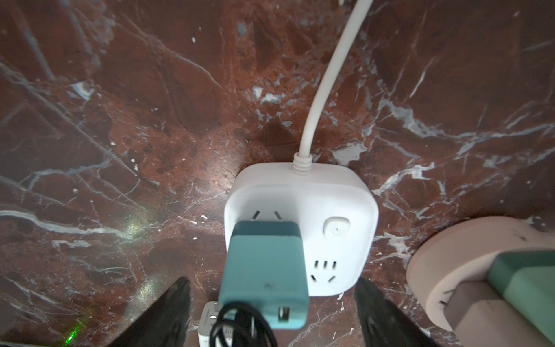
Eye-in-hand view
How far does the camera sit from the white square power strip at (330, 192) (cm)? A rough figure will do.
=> 11
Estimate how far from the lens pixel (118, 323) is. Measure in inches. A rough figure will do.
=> 10
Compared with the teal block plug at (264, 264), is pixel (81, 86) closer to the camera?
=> no
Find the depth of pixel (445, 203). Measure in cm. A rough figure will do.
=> 15
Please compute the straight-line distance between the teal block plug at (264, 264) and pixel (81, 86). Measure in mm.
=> 148
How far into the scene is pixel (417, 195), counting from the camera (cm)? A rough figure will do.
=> 15
